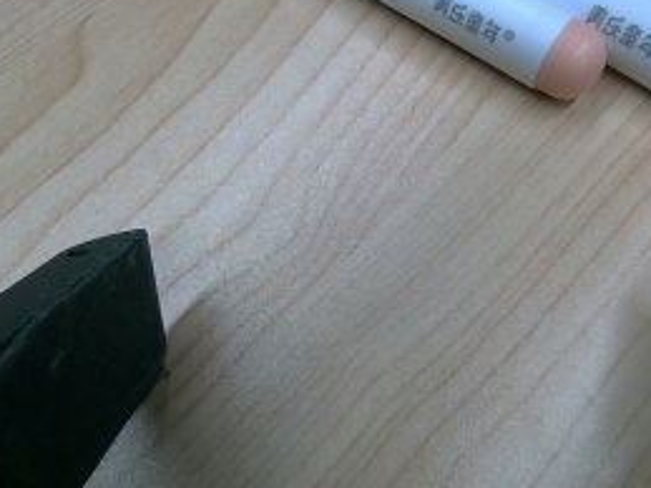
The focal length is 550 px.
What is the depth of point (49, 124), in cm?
11.3
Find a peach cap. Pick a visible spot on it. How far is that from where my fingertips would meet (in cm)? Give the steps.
Where the fingertips would meet: pixel (436, 277), depth ≈ 11.2 cm
Peach cap: pixel (569, 64), depth ≈ 10.5 cm
Forward = object depth - fingertip depth = 10.5 - 11.2 = -0.7 cm
Right of the fingertips ≈ 2.5 cm
Down from the fingertips ≈ -4.1 cm
Straight-line distance = √(forward² + right² + down²) = √((-0.7)² + 2.5² + (-4.1)²) = 4.9 cm
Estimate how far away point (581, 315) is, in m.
0.098
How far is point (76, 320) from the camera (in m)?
0.065
